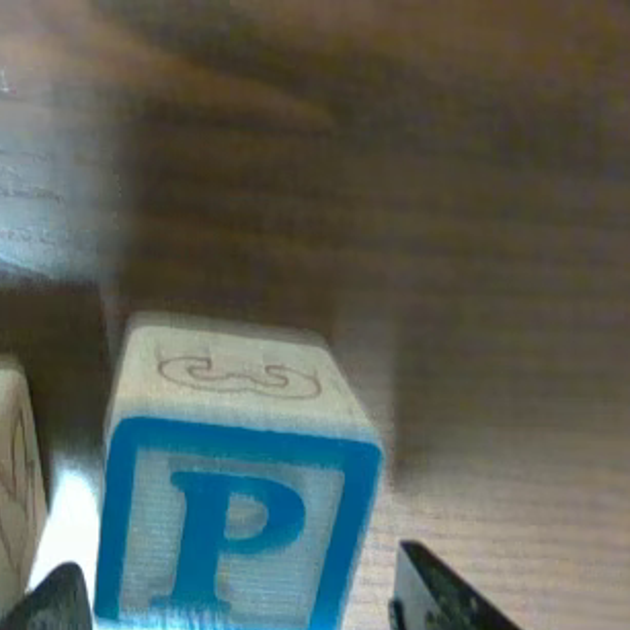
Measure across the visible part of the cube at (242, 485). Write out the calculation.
Physical span ≈ 3.1 cm
Edge pixels: (106, 468), (371, 502)
Span in the image = √((371 - 106)² + (502 - 468)²) = 267 px
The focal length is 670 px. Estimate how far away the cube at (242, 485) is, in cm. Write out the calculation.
Distance from the camera = focal length · physical span / span in the image = 670 · 3.1 / 267 = 7.8 cm
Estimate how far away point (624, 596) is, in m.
0.124
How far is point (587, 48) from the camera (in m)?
0.089
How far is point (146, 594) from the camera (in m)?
0.081
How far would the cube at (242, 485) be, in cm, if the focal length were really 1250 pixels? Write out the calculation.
Distance from the camera = focal length · physical span / span in the image = 1250 · 3.1 / 267 = 14.5 cm
